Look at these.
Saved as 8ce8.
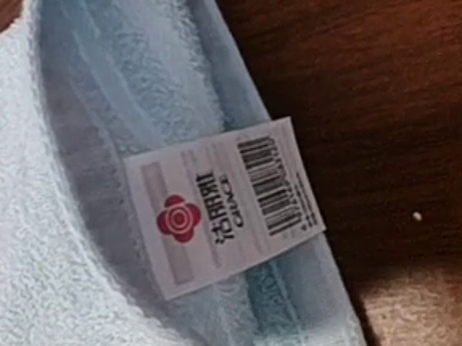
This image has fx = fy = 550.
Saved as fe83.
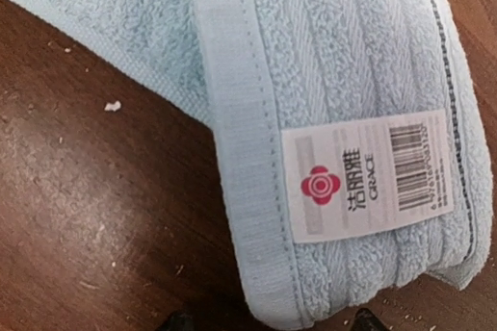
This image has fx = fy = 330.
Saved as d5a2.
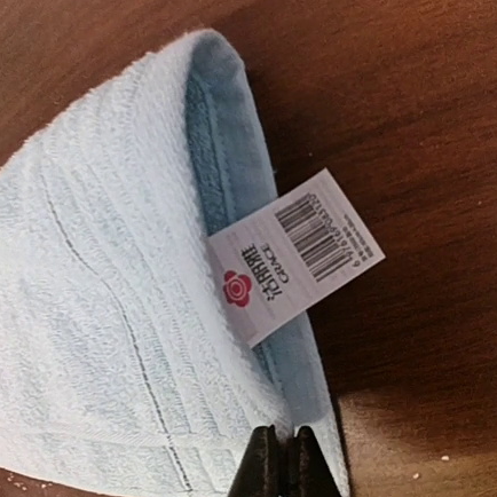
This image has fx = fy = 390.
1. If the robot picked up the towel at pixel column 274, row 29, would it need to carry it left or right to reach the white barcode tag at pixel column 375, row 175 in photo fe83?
right
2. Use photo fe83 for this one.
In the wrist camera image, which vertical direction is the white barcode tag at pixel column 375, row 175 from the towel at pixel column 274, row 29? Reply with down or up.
down
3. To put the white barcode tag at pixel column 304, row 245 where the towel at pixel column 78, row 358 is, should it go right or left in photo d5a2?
left
